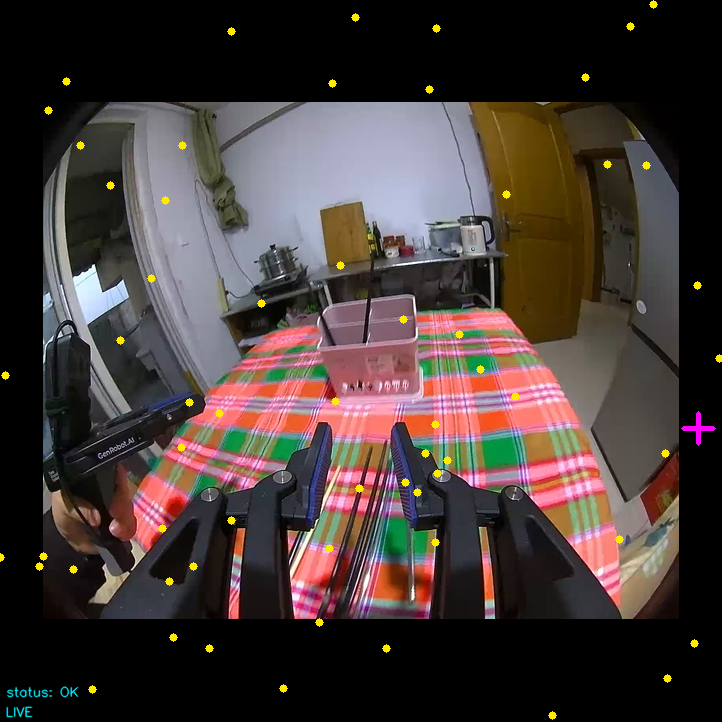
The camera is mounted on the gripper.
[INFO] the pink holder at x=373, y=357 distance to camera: 1ft
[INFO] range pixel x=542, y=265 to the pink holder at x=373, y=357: 6ft
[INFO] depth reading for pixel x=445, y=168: 4ft
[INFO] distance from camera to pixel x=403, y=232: 5ft
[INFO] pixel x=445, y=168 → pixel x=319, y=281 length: 4ft
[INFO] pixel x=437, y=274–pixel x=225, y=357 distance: 5ft
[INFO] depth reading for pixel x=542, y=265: 4ft
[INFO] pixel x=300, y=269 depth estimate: 5ft
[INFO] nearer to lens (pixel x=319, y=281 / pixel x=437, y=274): pixel x=319, y=281
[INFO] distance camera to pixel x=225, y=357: 5ft
